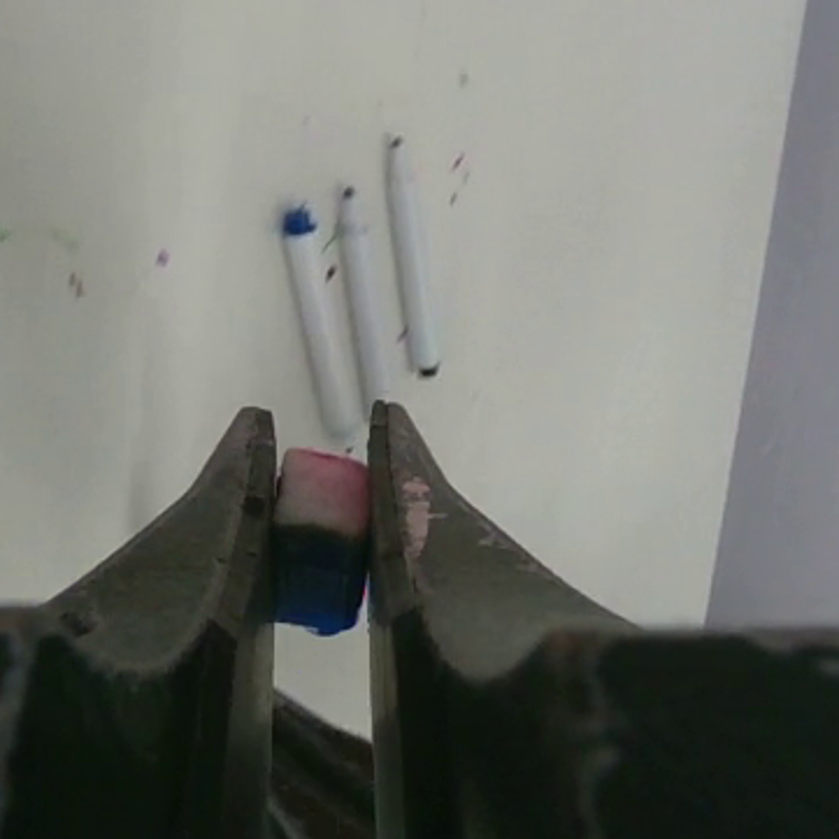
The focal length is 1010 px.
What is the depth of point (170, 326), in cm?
27.3
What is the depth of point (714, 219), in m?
0.52
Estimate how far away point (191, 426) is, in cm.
28.4
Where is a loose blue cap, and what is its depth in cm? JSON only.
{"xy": [319, 558], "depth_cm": 12.3}
